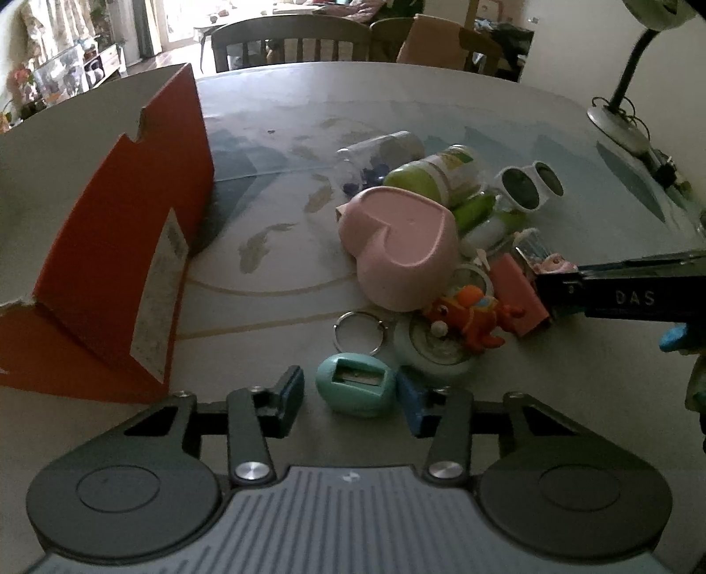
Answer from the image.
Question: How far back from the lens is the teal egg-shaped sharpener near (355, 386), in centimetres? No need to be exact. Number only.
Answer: 15

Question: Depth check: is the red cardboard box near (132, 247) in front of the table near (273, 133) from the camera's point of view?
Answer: yes

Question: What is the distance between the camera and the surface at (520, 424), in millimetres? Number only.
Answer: 75

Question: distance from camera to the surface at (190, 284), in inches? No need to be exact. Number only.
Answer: 8

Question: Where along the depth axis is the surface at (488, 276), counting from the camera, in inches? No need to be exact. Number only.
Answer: 8

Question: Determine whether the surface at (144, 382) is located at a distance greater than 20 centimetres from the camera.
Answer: no

